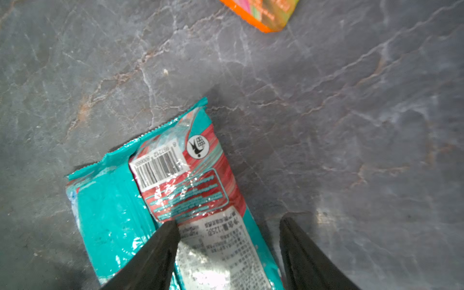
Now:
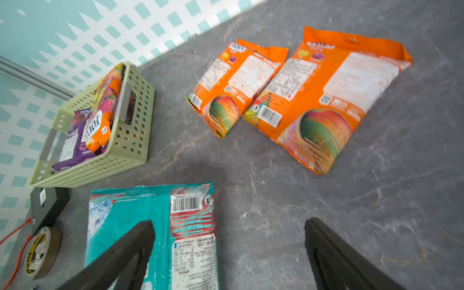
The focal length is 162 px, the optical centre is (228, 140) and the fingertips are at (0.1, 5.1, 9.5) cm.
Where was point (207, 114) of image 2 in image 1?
out of view
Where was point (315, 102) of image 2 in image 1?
out of view
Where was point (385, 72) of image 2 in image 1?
out of view
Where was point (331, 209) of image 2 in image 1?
[288, 102]
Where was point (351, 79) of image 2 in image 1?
out of view
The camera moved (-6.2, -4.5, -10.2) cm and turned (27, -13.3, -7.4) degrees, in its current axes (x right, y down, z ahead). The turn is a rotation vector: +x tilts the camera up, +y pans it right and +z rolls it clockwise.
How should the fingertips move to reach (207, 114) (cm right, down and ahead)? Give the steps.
In image 1: out of view, so can't triangulate
Estimated depth: about 29.0 cm
Right of the camera: about -3.6 cm
Down from the camera: about -4.4 cm
From the fingertips = (right, down, depth) - fingertips = (-3.6, -4.4, 29.0) - (0.1, 5.1, 9.5) = (-3.7, -9.5, 19.5) cm
Between the fingers? no
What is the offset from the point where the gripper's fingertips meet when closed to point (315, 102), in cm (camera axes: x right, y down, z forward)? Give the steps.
In image 1: out of view, so can't triangulate
Estimated depth: about 21.2 cm
Right of the camera: about 11.4 cm
Down from the camera: about -4.6 cm
From the fingertips = (right, down, depth) - fingertips = (11.4, -4.6, 21.2) - (0.1, 5.1, 9.5) = (11.3, -9.7, 11.7) cm
Between the fingers? no
